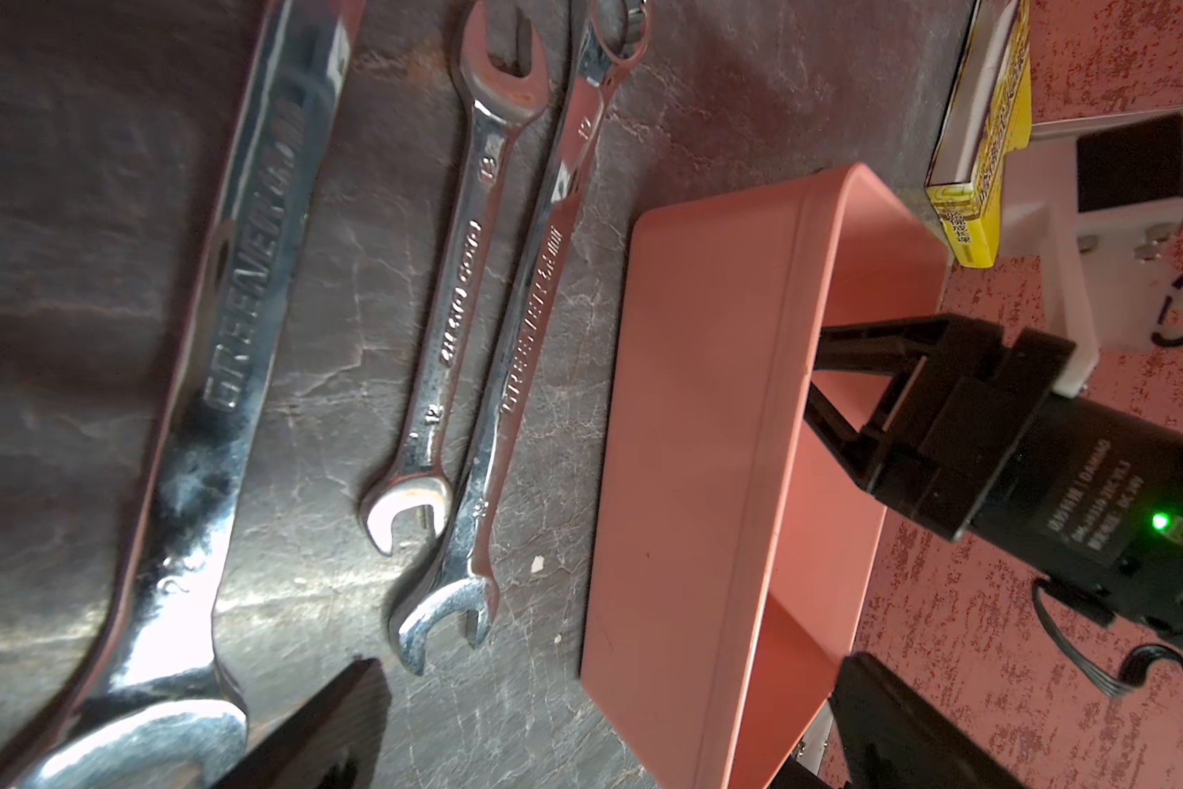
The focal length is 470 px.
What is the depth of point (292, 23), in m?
0.103
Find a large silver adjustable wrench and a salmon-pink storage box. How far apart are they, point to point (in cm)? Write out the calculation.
Large silver adjustable wrench: pixel (150, 707), depth ≈ 11.0 cm
Salmon-pink storage box: pixel (739, 530), depth ≈ 15.4 cm
Difference in the image plane ≈ 15.4 cm
Depth difference = 15.4 - 11.0 = 4.4 cm
Distance = sqrt(difference in the image plane^2 + depth difference^2) = sqrt(15.4^2 + 4.4^2) = 16.0 cm
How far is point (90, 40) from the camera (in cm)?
8.4
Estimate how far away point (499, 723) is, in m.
0.202
